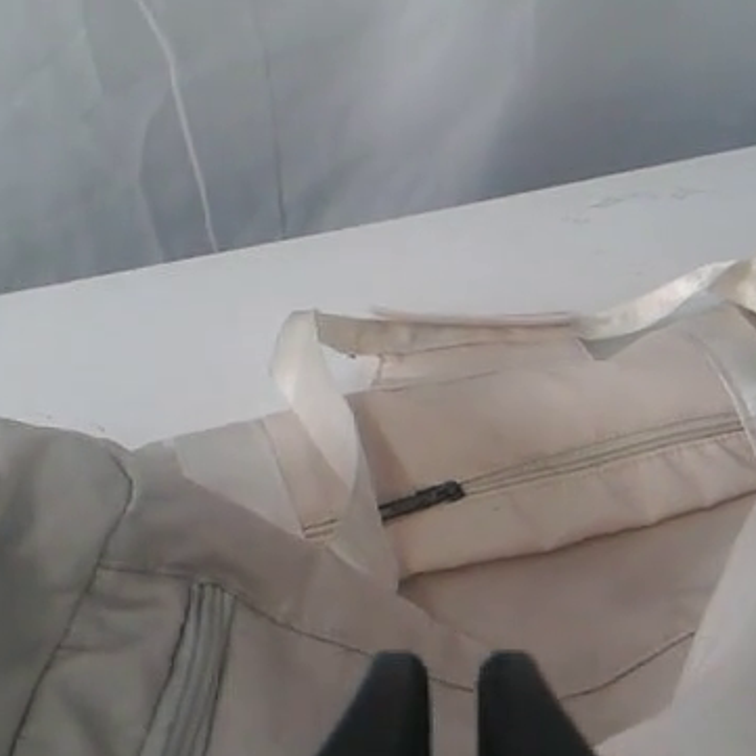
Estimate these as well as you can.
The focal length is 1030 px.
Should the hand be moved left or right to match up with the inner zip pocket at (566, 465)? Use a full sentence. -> Aligning the TCP with the inner zip pocket at (566, 465) requires a shift to the right.
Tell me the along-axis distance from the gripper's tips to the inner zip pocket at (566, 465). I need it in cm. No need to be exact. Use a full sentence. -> The forward offset of the inner zip pocket at (566, 465) from the gripper's fingertips along the tool axis is 32 cm.
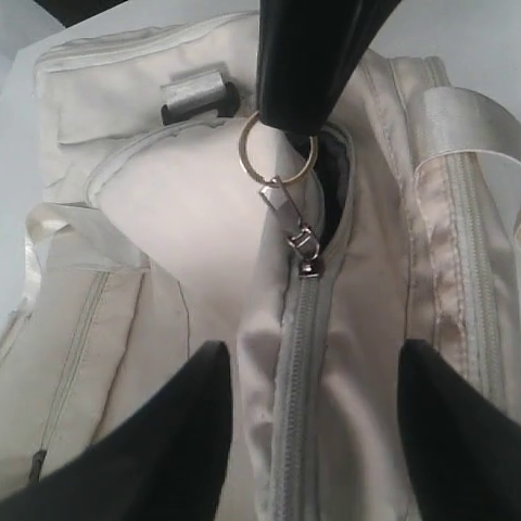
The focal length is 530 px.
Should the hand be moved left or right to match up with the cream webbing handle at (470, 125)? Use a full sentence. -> Aligning the TCP with the cream webbing handle at (470, 125) requires a shift to the right.
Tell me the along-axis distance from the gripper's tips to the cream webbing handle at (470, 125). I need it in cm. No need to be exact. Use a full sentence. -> The forward offset of the cream webbing handle at (470, 125) from the gripper's fingertips along the tool axis is 13 cm.
